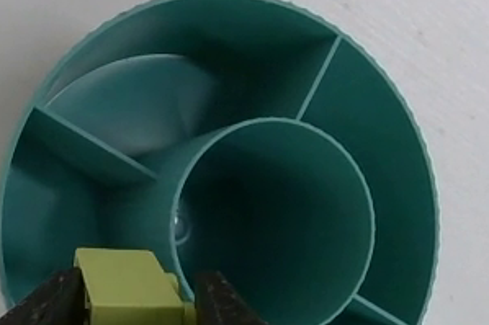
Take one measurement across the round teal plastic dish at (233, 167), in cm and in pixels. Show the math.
Physical size ≈ 14.3 cm
Edge pixels: (20, 123), (435, 217)
Size in pixels = √((435 − 20)² + (217 − 123)²) = 426 px
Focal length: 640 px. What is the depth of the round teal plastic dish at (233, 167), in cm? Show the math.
Depth = focal length × physical size / size in pixels = 640 × 14.3 / 426 = 21.5 cm
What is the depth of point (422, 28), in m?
0.33
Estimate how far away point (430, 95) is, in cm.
33.3
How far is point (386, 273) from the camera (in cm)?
22.6
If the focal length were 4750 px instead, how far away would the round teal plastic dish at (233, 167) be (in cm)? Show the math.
Depth = focal length × physical size / size in pixels = 4750 × 14.3 / 426 = 159.4 cm
